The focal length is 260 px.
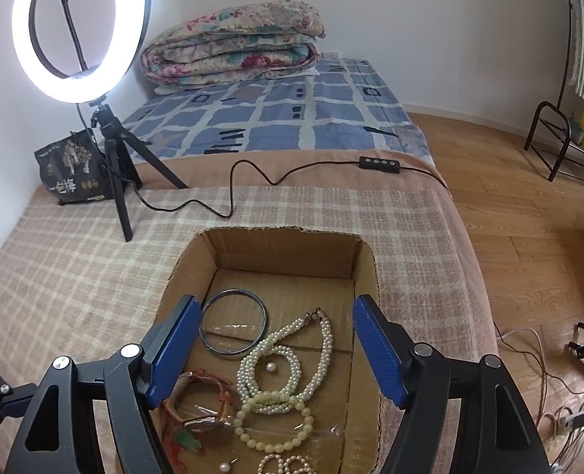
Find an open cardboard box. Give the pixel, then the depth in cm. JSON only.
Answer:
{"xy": [282, 255], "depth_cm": 25.9}

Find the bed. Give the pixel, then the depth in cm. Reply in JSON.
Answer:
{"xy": [71, 253], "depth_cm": 32.3}

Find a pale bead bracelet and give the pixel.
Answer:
(276,422)

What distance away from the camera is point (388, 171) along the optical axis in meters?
0.392

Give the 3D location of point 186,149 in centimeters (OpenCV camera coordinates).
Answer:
(-23.8, -19.9, 53.1)

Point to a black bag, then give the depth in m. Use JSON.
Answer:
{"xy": [71, 171], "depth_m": 0.365}

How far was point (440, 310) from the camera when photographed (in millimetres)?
229

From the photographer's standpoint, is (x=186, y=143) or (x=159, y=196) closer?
(x=159, y=196)

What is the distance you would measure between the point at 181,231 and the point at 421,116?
1.476 m

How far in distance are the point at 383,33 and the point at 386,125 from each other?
0.964 m

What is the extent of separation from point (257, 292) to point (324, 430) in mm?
152

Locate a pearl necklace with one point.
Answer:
(288, 356)

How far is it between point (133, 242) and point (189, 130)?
0.397 meters

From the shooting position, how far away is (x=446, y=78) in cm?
110.3

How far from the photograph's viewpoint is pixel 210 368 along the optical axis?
212 millimetres

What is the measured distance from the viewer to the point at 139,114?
802 mm

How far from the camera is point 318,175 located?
15.53 inches

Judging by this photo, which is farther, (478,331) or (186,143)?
(186,143)

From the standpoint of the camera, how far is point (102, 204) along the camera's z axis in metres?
0.401

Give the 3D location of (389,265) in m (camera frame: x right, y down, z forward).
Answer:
(0.109, 0.032, 0.277)

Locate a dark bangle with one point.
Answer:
[233, 324]

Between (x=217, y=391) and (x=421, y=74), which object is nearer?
(x=217, y=391)

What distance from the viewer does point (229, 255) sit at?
0.271 m
